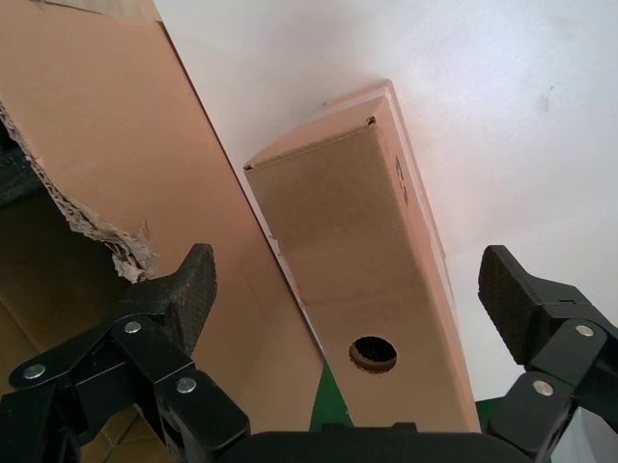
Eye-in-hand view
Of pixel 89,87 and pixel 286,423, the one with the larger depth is pixel 286,423.
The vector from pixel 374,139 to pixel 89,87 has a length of 22.2 cm.
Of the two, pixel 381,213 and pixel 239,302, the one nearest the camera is pixel 381,213.
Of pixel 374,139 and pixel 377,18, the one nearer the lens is pixel 374,139.
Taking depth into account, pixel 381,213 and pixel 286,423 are 31.0 cm apart.
